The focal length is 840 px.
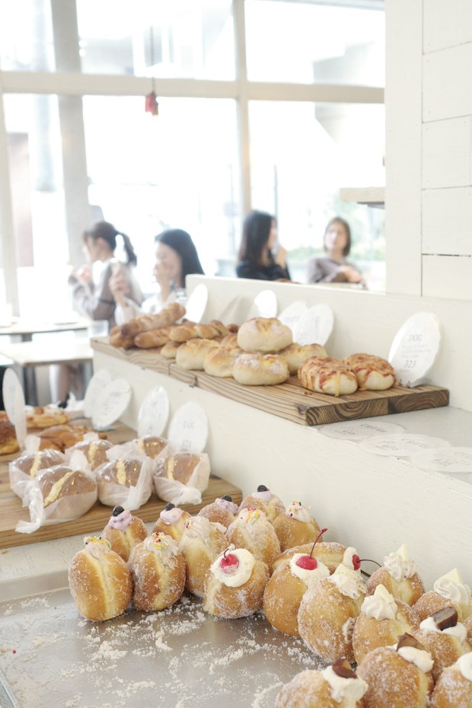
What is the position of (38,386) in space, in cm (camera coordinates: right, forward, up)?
(-139, 605, -23)

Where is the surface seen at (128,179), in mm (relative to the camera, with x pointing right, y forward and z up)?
(-818, 6628, 1328)

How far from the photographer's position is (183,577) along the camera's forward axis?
4.19 feet

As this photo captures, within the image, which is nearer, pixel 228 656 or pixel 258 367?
pixel 228 656

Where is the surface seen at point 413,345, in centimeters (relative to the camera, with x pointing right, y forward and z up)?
(36, 172, 2)

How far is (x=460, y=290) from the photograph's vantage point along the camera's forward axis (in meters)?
1.77

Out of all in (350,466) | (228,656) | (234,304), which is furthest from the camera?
(234,304)

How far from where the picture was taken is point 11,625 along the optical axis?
4.08 feet

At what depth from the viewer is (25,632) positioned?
1.22m

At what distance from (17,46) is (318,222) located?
275cm

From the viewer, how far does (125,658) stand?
113 centimetres

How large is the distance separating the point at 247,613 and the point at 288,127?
6300 millimetres

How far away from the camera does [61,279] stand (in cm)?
646

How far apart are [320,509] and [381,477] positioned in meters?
0.22

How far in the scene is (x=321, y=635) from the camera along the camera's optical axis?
106 centimetres

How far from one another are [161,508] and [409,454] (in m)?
0.64

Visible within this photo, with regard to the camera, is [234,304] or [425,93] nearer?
[425,93]

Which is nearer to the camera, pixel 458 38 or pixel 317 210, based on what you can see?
pixel 458 38

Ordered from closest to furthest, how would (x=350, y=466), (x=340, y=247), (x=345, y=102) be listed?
(x=350, y=466)
(x=340, y=247)
(x=345, y=102)

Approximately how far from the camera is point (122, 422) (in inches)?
101

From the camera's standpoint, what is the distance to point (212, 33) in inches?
265

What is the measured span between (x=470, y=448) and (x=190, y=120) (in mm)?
5813

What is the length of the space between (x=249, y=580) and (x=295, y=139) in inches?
249
